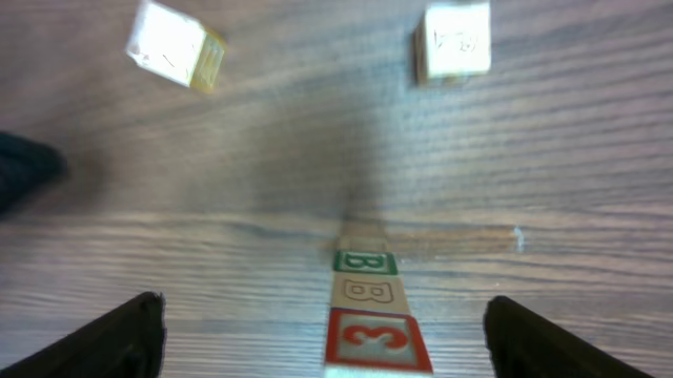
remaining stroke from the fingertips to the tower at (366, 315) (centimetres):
1.4
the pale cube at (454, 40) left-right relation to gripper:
right
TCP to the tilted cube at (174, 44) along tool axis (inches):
4.3
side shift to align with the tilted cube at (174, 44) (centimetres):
8.0 left
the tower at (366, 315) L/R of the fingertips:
right
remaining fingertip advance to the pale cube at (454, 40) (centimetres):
10.2
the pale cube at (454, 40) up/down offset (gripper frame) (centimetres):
6.8 up
